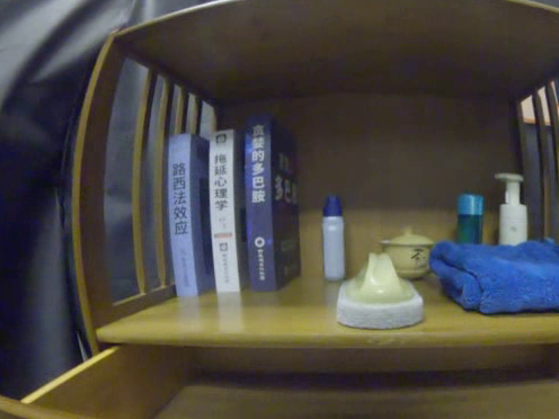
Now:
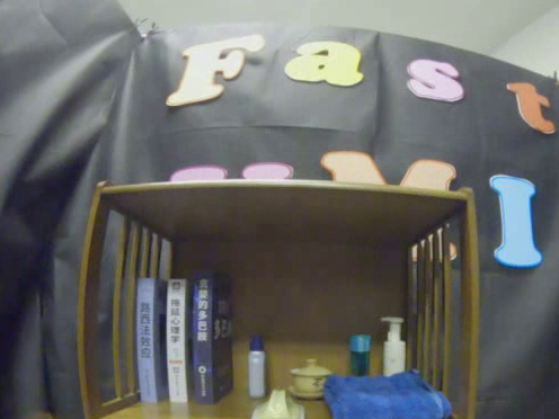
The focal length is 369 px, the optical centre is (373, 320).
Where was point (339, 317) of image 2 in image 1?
[433, 184]
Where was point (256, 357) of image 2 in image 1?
[333, 224]
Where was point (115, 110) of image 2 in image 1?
[138, 11]
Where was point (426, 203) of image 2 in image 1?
[558, 28]
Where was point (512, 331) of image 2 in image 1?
out of view
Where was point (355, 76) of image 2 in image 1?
out of view
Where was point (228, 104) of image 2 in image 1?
out of view
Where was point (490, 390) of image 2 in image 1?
out of view
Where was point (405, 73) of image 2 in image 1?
out of view
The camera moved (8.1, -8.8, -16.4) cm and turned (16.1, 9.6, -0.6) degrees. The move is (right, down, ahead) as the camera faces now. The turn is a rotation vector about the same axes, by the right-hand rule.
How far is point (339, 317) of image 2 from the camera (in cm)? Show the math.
In image 1: (433, 184)
Lens distortion: too large to triangulate
Depth: about 80.4 cm
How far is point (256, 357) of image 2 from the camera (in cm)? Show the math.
In image 1: (333, 224)
Lens distortion: too large to triangulate
Depth: about 68.1 cm
